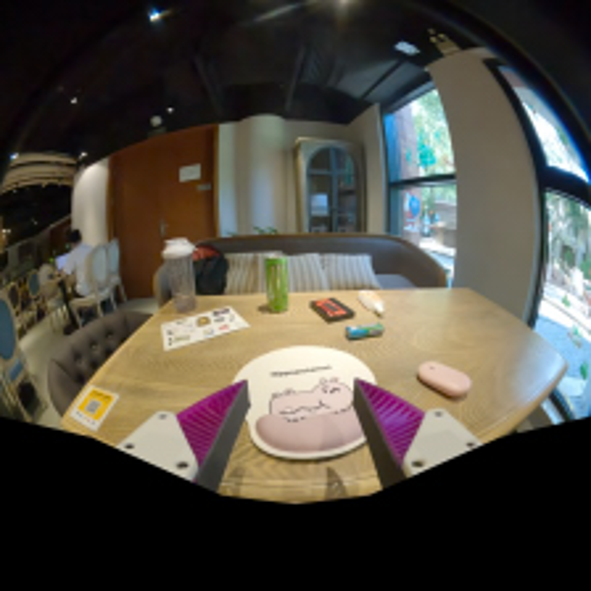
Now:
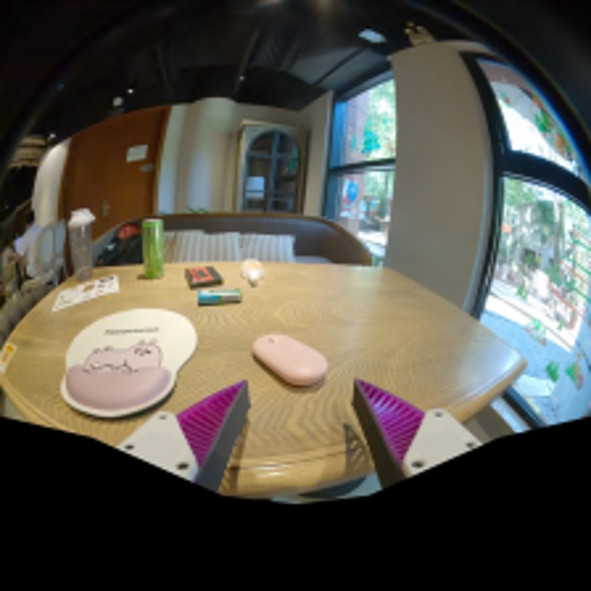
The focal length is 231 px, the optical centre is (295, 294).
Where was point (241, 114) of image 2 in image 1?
[293, 131]
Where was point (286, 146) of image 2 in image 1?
[341, 161]
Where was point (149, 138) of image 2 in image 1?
[200, 157]
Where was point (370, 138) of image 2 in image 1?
[425, 152]
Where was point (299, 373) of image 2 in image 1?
[457, 388]
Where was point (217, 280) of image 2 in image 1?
[349, 314]
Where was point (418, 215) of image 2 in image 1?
[482, 232]
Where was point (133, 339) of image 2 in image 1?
[311, 378]
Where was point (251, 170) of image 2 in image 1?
[313, 187]
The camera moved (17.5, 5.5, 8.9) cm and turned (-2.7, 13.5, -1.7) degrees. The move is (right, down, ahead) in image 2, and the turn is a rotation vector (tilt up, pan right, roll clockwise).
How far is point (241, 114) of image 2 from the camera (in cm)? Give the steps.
Match in image 1: (293, 131)
Lens distortion: too large to triangulate
Depth ≈ 242.5 cm
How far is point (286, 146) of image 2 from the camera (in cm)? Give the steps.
Match in image 1: (341, 161)
Lens distortion: too large to triangulate
Depth ≈ 248.7 cm
